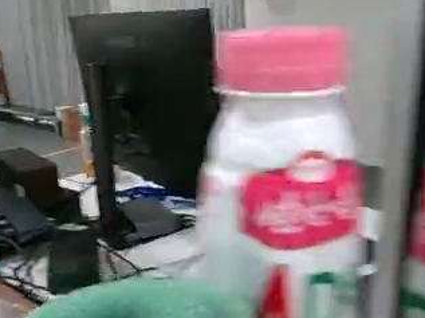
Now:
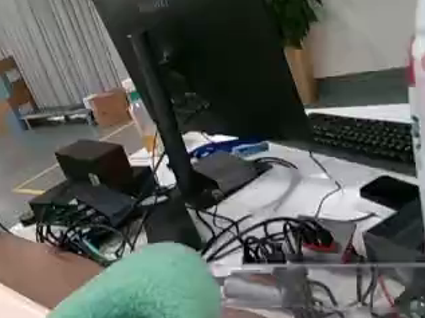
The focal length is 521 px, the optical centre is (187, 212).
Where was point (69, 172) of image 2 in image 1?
[0, 176]
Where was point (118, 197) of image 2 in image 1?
[35, 215]
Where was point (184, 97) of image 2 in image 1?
[127, 136]
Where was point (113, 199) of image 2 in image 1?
[30, 215]
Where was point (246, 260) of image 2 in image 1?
hidden
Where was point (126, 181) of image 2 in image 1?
[48, 202]
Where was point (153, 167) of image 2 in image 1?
[80, 194]
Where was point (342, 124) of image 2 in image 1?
hidden
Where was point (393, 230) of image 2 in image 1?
out of view
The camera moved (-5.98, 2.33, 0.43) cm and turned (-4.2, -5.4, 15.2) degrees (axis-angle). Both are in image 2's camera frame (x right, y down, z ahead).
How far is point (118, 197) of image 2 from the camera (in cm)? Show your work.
Match in image 1: (35, 215)
Lens distortion: small
Without the rotation = (35, 215) rotated by (4.2, 5.4, -15.2) degrees = (87, 210)
Shift in x = 87 − 118 = -31 px
Pixels from centre = 87 − 187 = -100 px
Depth = (focal length × move right − pixels from centre × move ahead) / shift = (521 × (-5.98) − (-100) × 0.43) / (-31) = (-3115.58 − (-43)) / (-31) = -3072.58 / (-31) = 99.1 cm
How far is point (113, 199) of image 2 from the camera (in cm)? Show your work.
Match in image 1: (30, 215)
Lens distortion: small
Without the rotation = (30, 215) rotated by (4.2, 5.4, -15.2) degrees = (83, 211)
Shift in x = 83 − 113 = -30 px
Pixels from centre = 83 − 187 = -104 px
Depth = (focal length × move right − pixels from centre × move ahead) / shift = (521 × (-5.98) − (-104) × 0.43) / (-30) = (-3115.58 − (-44.72)) / (-30) = -3070.86 / (-30) = 102.4 cm
